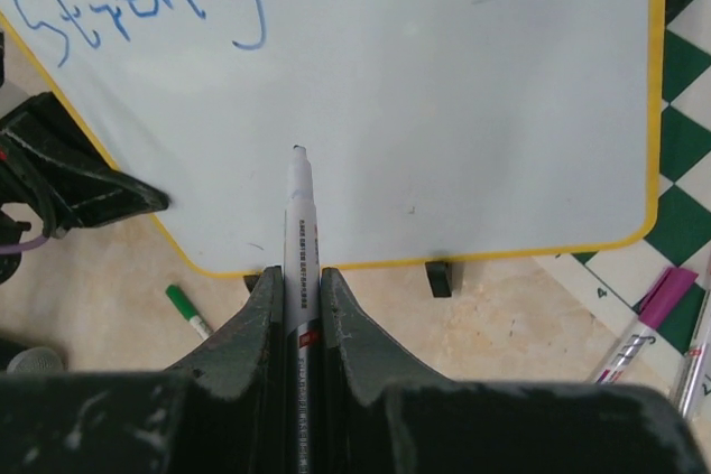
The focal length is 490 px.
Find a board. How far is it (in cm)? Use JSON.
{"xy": [441, 57], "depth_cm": 24.9}
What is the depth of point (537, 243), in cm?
31.5
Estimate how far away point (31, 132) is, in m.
0.348
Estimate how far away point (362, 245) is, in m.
0.358
